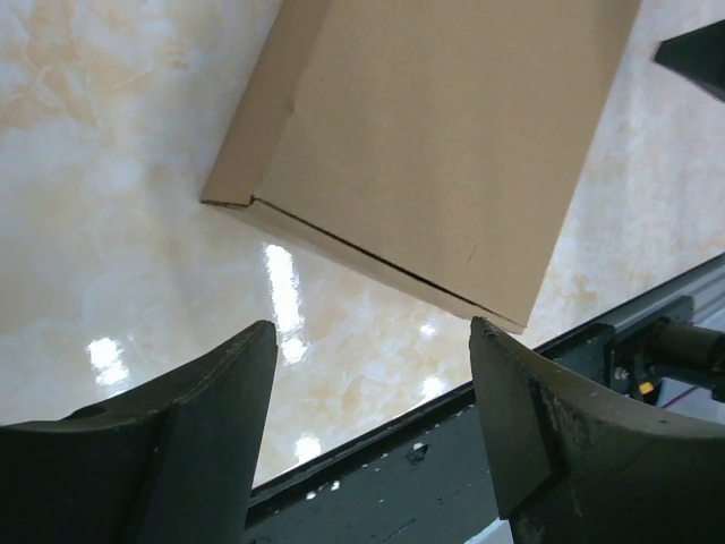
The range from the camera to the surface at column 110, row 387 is nineteen centimetres.
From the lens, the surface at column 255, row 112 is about eighteen centimetres away.
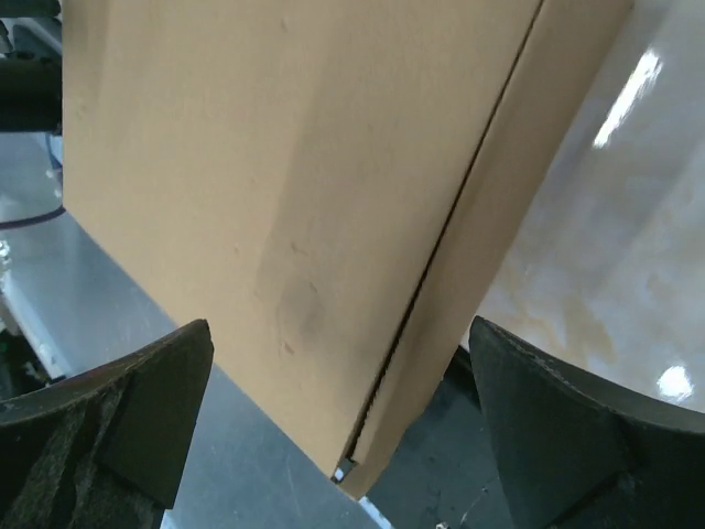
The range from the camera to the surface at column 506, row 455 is twelve centimetres.
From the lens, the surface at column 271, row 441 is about thirty-three centimetres away.
